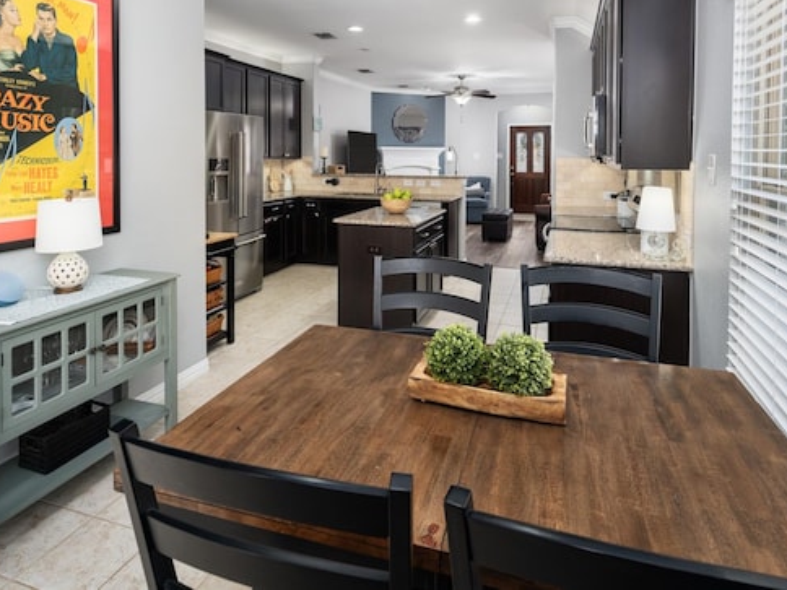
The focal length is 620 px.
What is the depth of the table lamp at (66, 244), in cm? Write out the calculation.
Endpoints: (68, 196), (68, 292)
Real size ≈ 37.8 cm
Size in the image = 292 - 196 = 96 px
Depth = focal length × real size / size in the image = 620 × 37.8 / 96 = 244.1 cm
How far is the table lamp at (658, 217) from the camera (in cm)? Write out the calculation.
Endpoints: (655, 186), (655, 258)
Real size ≈ 36.5 cm
Size in the image = 258 - 186 = 72 px
Depth = focal length × real size / size in the image = 620 × 36.5 / 72 = 314.3 cm
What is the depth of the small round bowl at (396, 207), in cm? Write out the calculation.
Endpoints: (380, 203), (411, 203)
Real size ≈ 25.4 cm
Size in the image = 411 - 380 = 31 px
Depth = focal length × real size / size in the image = 620 × 25.4 / 31 = 508.0 cm
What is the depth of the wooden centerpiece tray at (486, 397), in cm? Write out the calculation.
Endpoints: (406, 383), (567, 399)
Real size ≈ 35.7 cm
Size in the image = √((567 - 406)² + (399 - 383)²) = 162 px
Depth = focal length × real size / size in the image = 620 × 35.7 / 162 = 136.6 cm
